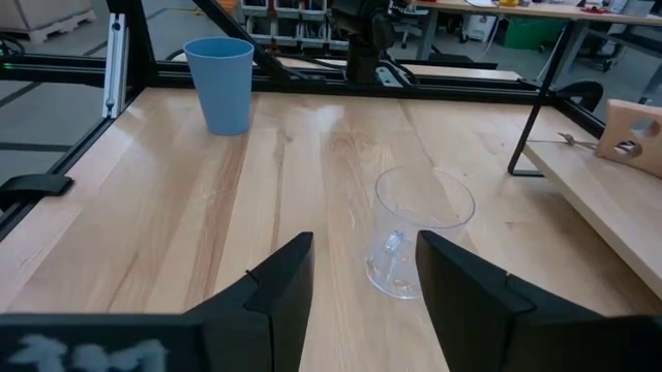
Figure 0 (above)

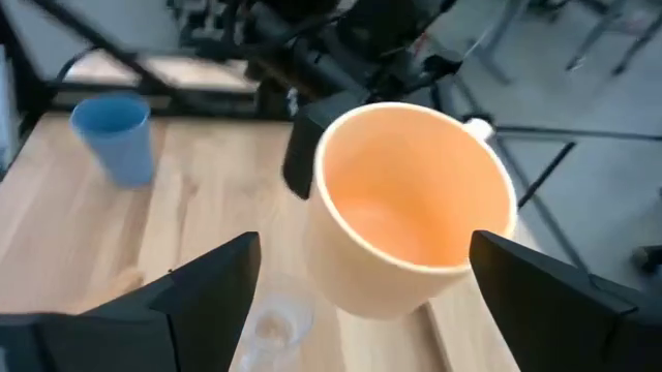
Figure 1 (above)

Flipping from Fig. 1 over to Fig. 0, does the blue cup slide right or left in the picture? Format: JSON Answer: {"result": "right"}
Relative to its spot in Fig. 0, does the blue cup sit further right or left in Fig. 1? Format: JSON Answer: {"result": "left"}
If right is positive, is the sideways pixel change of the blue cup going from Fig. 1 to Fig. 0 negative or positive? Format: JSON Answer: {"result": "positive"}
